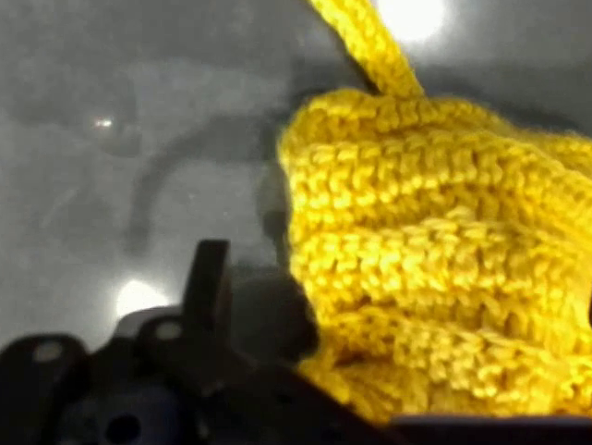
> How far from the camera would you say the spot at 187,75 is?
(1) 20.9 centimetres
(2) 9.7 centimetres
1
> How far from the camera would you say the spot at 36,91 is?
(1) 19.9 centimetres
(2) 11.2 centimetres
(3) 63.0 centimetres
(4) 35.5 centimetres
1
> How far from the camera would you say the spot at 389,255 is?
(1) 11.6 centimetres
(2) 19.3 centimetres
2
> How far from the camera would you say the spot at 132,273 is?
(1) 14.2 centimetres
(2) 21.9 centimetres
2
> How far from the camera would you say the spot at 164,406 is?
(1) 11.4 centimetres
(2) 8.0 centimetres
1
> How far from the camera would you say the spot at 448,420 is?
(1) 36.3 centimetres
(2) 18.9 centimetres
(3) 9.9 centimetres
3
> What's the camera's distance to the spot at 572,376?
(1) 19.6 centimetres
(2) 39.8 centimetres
1
